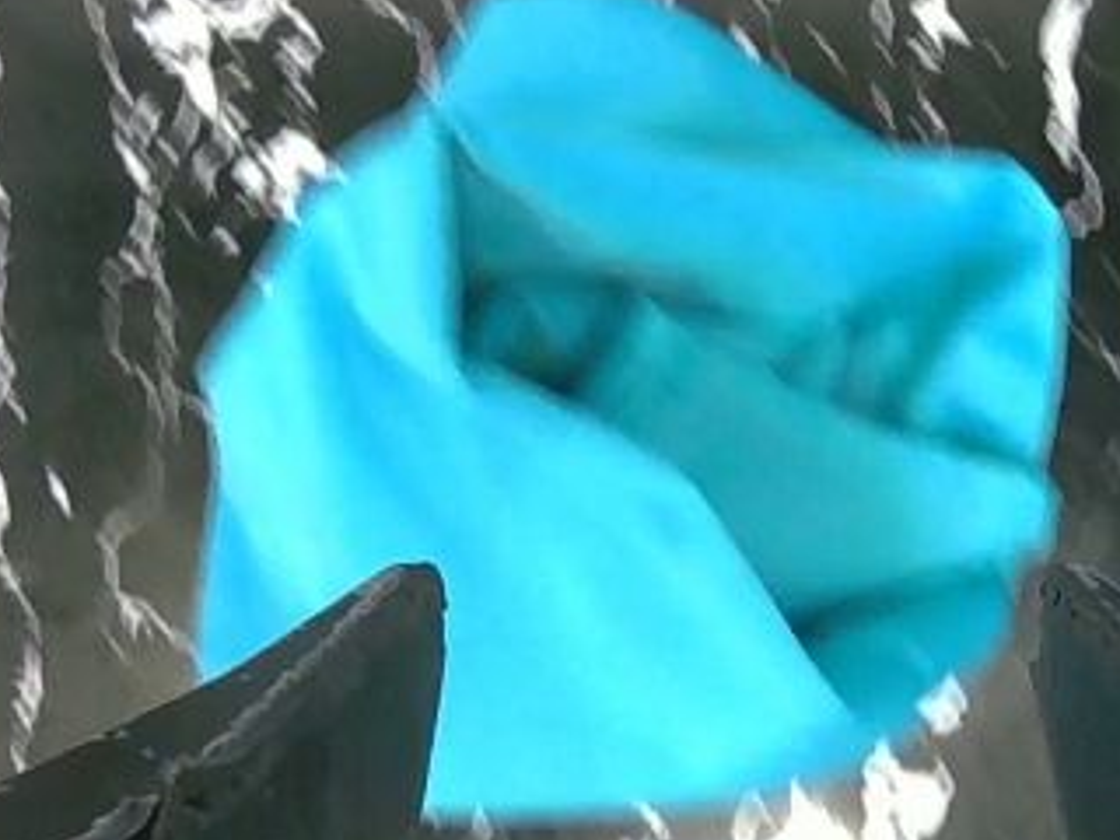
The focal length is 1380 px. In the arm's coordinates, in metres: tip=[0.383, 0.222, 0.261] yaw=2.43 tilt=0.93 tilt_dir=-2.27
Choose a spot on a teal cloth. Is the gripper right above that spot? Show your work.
Teal cloth: at (631, 341)
Going straight down, the gripper lands at: (762, 548)
Error right in the image ≈ -0.030 m
Error up in the image ≈ 0.050 m
Image right, in the arm's axes = (cos(yaw), sin(yaw)) = (cos(2.43), sin(2.43)) = (-0.757, 0.653)
Image up, in the arm's axes = (-sin(yaw), cos(yaw)) = (-0.653, -0.757)
Move = error right × image right + error up × image up = -0.030 × (-0.757, 0.653) + 0.050 × (-0.653, -0.757) = (-0.010, -0.057) m
New position = tip + move = (0.383, 0.222) + (-0.010, -0.057) = (0.373, 0.165) m
Length of the move = √((-0.010)² + (-0.057)²) = 0.058 m
Lined up (within 0.02 m)? 0.058 ≥ 0.02, so no
